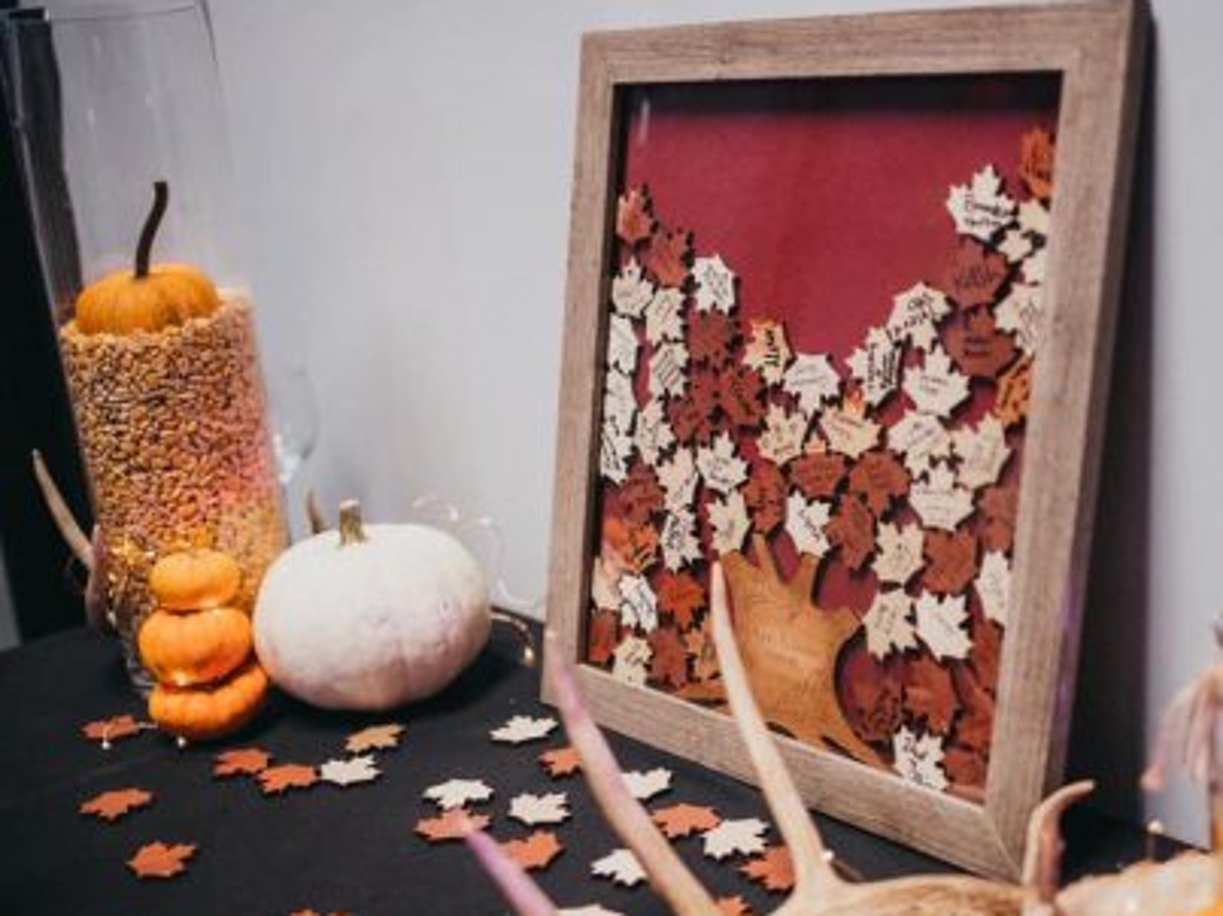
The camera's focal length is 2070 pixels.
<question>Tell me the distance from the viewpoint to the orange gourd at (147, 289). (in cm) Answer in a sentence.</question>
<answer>That's 119.1 cm.</answer>
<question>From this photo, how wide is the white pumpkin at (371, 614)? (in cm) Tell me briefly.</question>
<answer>Around 13.6 cm across.</answer>
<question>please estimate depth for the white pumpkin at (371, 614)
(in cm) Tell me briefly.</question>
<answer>116.9 cm.</answer>
